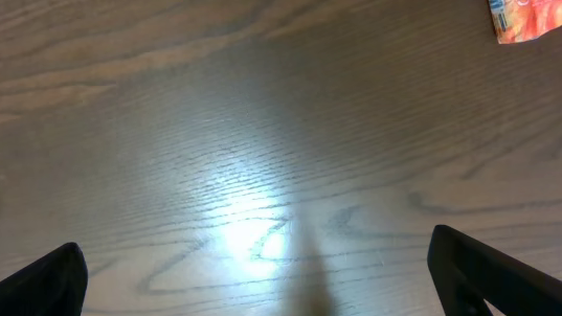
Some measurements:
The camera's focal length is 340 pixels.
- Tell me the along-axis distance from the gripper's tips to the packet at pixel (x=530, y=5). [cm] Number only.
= 19.6
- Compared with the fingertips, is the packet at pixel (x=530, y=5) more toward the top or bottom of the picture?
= top
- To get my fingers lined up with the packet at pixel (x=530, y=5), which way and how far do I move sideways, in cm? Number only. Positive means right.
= 20.7
